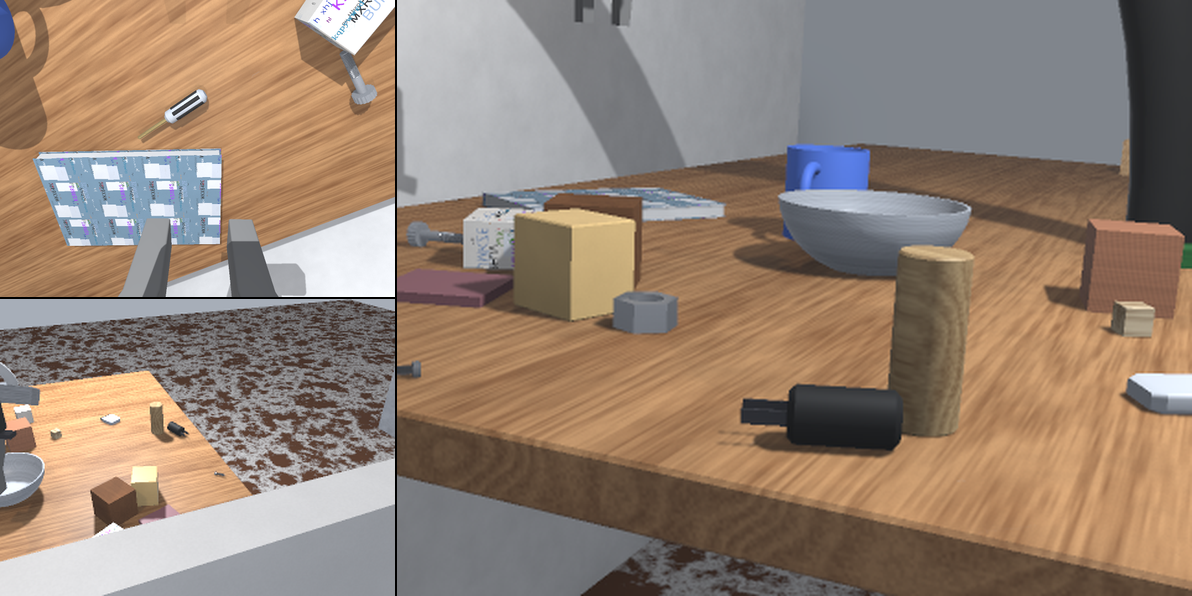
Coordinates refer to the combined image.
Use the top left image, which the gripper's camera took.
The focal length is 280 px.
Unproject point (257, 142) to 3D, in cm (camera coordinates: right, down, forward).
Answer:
(6.3, -0.7, 29.2)

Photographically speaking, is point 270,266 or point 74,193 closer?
point 74,193

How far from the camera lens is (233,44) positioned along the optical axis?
0.793 ft

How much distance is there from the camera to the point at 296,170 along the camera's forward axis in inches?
12.20

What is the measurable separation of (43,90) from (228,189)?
22.0 centimetres

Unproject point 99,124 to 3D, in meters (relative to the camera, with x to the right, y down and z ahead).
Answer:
(-0.100, -0.024, 0.283)

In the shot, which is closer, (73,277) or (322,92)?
(322,92)

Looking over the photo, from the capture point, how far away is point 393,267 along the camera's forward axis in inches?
16.01

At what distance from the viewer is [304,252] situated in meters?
0.499

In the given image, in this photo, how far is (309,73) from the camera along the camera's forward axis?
254 mm

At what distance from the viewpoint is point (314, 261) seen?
477mm

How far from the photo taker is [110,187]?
30.8 centimetres

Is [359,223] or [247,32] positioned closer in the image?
[247,32]

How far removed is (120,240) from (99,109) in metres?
0.173

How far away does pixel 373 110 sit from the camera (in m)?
0.272

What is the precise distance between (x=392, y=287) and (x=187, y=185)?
0.334 m

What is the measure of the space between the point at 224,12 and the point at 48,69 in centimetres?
16.6
